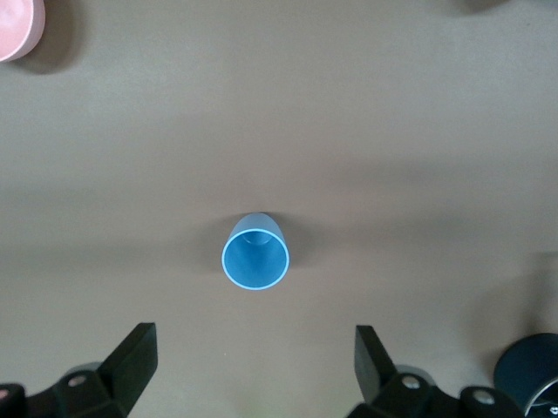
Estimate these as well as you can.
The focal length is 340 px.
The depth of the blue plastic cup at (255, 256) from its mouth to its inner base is 103 millimetres.
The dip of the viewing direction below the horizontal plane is 73 deg.
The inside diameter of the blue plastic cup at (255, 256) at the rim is 72 millimetres.
